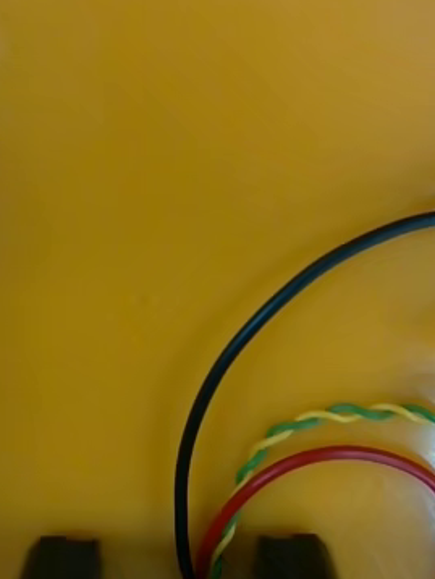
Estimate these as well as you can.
Let me know the depth of the spot at pixel 274,293. [cm] Return JSON. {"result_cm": 8.9}
For the log: distance between the spot at pixel 278,62 and the spot at pixel 220,562, in cm? Return JSON. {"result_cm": 7.5}
Estimate how far from the lens the spot at pixel 91,416 is. [cm] Return JSON. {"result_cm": 9.4}
From this vantage point, how far off is the spot at pixel 220,562, in cm? Return JSON. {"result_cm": 10.3}
Camera distance of the spot at pixel 278,62, in cm? Return JSON. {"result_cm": 7.8}
depth from camera for the spot at pixel 180,321
[cm] Return JSON. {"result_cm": 8.9}
From this vantage point, how far off is the spot at pixel 92,481, in cm? Return JSON. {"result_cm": 9.7}
How far away does the spot at pixel 146,346 sit from the point where this was shot, in cm? Return JSON. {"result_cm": 9.0}
